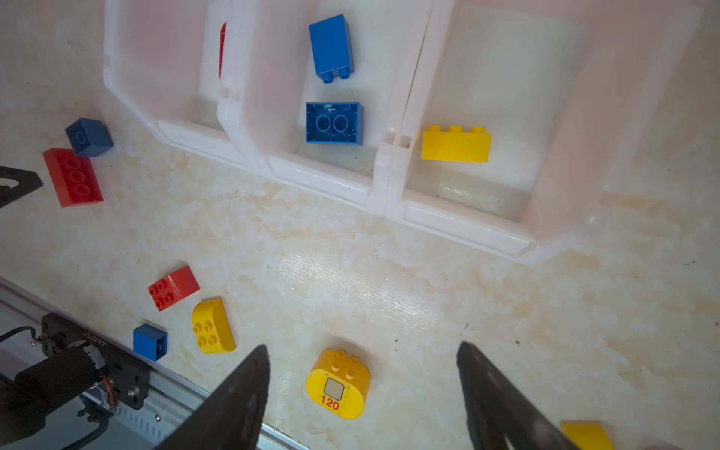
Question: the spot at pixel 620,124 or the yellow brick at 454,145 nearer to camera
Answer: The spot at pixel 620,124.

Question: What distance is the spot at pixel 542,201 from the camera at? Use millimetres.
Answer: About 189 millimetres.

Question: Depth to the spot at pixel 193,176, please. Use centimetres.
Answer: About 29.1 centimetres.

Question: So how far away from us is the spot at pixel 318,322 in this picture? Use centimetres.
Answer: About 28.0 centimetres.

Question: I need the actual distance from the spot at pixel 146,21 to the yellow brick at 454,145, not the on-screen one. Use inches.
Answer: About 10.6 inches.

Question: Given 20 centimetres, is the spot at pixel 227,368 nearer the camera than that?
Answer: No.

